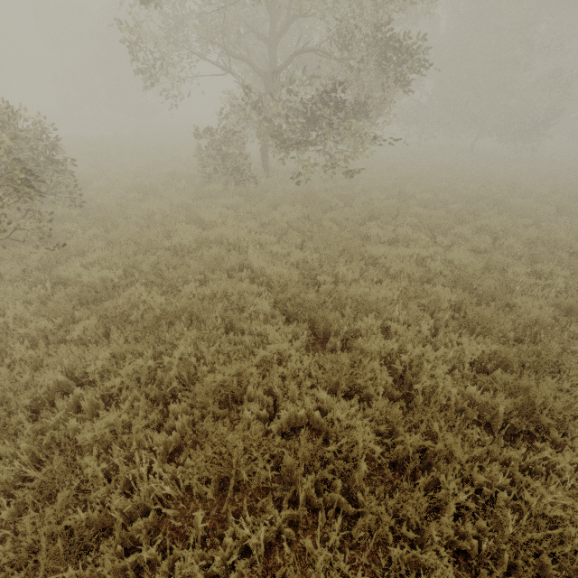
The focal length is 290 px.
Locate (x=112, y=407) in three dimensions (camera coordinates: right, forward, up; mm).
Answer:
(-2124, 3477, -1429)

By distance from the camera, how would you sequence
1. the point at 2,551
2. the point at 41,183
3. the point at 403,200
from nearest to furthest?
1. the point at 2,551
2. the point at 41,183
3. the point at 403,200

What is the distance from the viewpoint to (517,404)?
3613mm

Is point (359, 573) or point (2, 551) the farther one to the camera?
point (2, 551)

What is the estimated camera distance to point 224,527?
108 inches

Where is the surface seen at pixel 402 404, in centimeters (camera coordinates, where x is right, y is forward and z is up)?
(138, 353, -141)

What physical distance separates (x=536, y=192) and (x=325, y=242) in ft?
44.1

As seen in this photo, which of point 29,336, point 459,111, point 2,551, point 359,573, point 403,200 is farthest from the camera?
point 459,111

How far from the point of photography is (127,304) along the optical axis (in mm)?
4832

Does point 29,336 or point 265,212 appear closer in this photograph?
point 29,336

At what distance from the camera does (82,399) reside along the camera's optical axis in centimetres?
370

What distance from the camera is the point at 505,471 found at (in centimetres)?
315

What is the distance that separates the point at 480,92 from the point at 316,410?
31425 mm

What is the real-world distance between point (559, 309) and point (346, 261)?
4351 mm

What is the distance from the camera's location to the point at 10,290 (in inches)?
205

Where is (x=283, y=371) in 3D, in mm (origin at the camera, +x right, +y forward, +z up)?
(-80, 3957, -1131)

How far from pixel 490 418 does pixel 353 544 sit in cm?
243

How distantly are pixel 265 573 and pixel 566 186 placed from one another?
21.6 meters

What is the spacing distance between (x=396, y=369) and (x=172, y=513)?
325cm

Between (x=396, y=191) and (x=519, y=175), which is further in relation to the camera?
(x=519, y=175)

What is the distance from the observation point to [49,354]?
4168 millimetres

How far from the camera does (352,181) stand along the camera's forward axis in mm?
14562
